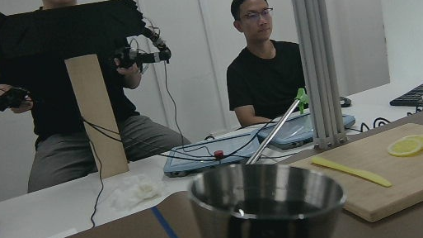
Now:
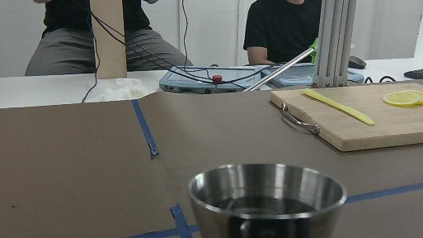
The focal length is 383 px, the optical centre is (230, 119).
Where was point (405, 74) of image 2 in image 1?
[391, 103]
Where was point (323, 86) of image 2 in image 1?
[326, 147]
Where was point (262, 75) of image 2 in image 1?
[260, 139]
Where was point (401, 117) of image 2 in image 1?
[412, 170]
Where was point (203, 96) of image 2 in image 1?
hidden
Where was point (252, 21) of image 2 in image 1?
[233, 83]
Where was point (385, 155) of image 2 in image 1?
[413, 217]
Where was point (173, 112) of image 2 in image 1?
hidden
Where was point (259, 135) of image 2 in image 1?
hidden
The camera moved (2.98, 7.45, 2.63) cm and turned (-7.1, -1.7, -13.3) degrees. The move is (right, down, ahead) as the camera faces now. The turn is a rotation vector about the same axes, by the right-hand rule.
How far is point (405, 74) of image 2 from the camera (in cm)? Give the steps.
Same point in image 1: (391, 103)
Lens distortion: small
Corrected for the turn = (391, 103) rotated by (7.1, 1.7, 13.3) degrees = (411, 95)
Parallax in y = 95 - 74 = 21 px
Pixels from centre = 95 - 119 = -24 px
Depth = (focal length * move down - pixels from centre * move ahead) / parallax = (383 * 7.45 - (-24) * 2.63) / 21 = (2853.35 - (-63.12)) / 21 = 2916.47 / 21 = 138.9 cm
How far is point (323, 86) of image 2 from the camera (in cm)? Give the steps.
Same point in image 1: (326, 147)
Lens distortion: small
Corrected for the turn = (326, 147) rotated by (7.1, 1.7, 13.3) degrees = (334, 123)
Parallax in y = 123 - 86 = 37 px
Pixels from centre = 123 - 119 = 4 px
Depth = (focal length * move down - pixels from centre * move ahead) / parallax = (383 * 7.45 - 4 * 2.63) / 37 = (2853.35 - 10.52) / 37 = 2842.83 / 37 = 76.8 cm
